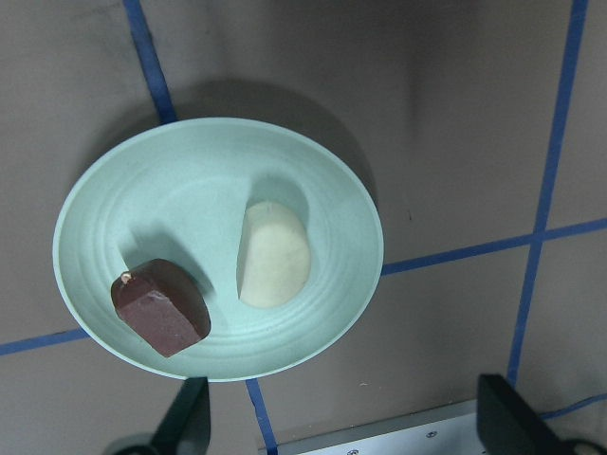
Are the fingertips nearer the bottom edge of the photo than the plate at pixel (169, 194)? yes
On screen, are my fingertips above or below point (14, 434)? above
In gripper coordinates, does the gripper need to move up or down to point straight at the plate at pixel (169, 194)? up
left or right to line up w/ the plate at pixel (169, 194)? left
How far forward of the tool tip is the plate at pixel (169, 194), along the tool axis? about 11.0cm
